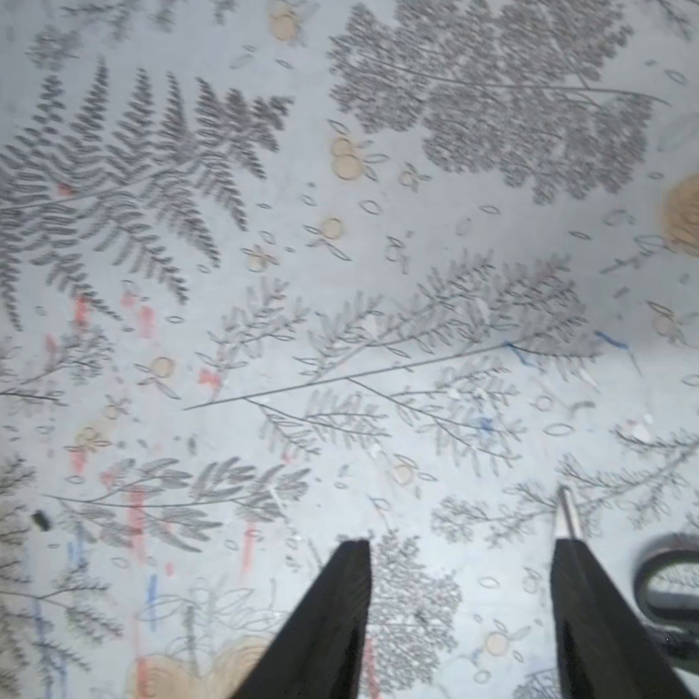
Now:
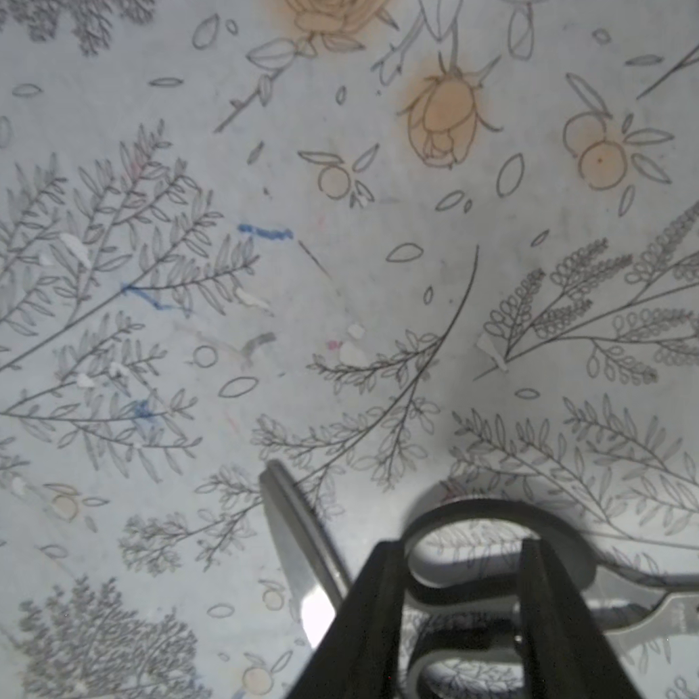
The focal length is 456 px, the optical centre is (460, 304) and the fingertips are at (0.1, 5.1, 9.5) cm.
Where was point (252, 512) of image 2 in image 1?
[538, 517]
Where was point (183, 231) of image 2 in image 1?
[557, 322]
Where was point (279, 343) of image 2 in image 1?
[595, 410]
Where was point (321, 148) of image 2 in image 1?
[662, 303]
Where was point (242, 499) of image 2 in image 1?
[534, 506]
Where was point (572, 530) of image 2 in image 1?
out of view
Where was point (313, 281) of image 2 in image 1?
[631, 379]
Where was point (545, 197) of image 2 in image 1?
out of view
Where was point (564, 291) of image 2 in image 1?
out of view
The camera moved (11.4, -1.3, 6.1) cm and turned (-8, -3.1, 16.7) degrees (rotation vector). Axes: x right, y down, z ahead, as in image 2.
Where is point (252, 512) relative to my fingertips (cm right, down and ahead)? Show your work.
Same point in image 1: (538, 517)
Lens distortion: small
Corrected for the turn = (538, 517) rotated by (8, 3.1, -16.7) degrees = (606, 414)
Disparity in x = 606 - 252 = 354 px
Pixels from centre = 606 - 460 = 146 px
Depth = (focal length * move right - pixels from centre * move ahead) / disparity = (456 * 11.4 - 146 * 6.1) / 354 = (5198.4 - 890.6) / 354 = 4307.8 / 354 = 12.2 cm
Right of the camera ≈ -5.6 cm
Down from the camera ≈ 5.2 cm
From the fingertips = (right, down, depth) - fingertips = (-5.6, 5.2, 12.2) - (0.1, 5.1, 9.5) = (-5.7, 0.1, 2.7) cm
Between the fingers? no
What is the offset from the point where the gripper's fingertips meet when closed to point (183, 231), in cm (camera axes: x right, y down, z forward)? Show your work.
Same point in image 1: (557, 322)
Lens distortion: small
Corrected for the turn = (557, 322) rotated by (8, 3.1, -16.7) degrees = (576, 226)
Disparity in x = 576 - 183 = 393 px
Pixels from centre = 576 - 460 = 116 px
Depth = (focal length * move right - pixels from centre * move ahead) / disparity = (456 * 11.4 - 116 * 6.1) / 393 = (5198.4 - 707.6) / 393 = 4490.8 / 393 = 11.4 cm
Right of the camera = (x - centre x) * depth / focal length = (183 - 460) * 11.4 / 456 = -6.9 cm
Down from the camera = (y - centre y) * depth / focal length = (231 - 304) * 11.4 / 456 = -1.8 cm
From the fingertips = (right, down, depth) - fingertips = (-6.9, -1.8, 11.4) - (0.1, 5.1, 9.5) = (-7.0, -6.9, 1.9) cm
Between the fingers? no
